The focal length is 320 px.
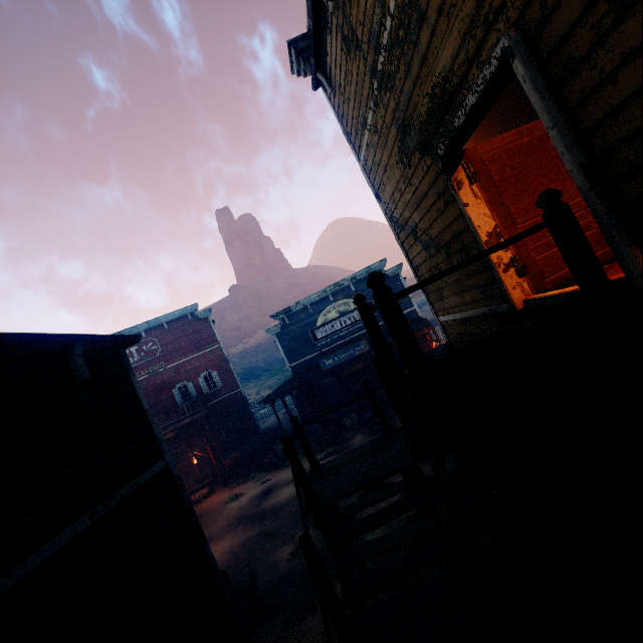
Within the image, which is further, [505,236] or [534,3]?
[505,236]

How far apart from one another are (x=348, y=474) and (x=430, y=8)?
643 centimetres

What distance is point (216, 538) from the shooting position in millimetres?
13828

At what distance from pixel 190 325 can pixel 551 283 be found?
25953 millimetres

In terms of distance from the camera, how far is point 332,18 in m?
5.61

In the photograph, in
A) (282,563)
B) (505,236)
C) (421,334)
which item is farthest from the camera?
(421,334)

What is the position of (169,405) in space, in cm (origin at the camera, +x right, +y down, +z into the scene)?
(-1166, 643, 2462)

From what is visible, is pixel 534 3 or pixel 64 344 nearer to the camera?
pixel 534 3

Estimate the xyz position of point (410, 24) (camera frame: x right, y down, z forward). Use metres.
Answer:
(1.05, -3.50, 3.79)

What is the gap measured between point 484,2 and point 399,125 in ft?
7.50

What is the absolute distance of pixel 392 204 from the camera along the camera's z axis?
267 inches

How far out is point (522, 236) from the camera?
270 centimetres

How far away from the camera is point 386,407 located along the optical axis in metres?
20.8

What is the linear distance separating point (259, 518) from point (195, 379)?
14.5 metres

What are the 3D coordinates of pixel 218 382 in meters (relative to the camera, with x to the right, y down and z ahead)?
(-8.30, 4.90, 25.92)

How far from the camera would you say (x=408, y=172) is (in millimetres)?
5465

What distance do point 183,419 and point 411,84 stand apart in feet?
78.5

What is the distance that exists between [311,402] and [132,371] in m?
18.2

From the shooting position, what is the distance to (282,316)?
2339 cm

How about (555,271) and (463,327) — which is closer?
(555,271)

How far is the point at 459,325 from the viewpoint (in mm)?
6320

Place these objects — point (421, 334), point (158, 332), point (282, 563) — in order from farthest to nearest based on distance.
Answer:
1. point (158, 332)
2. point (421, 334)
3. point (282, 563)

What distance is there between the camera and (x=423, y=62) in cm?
387
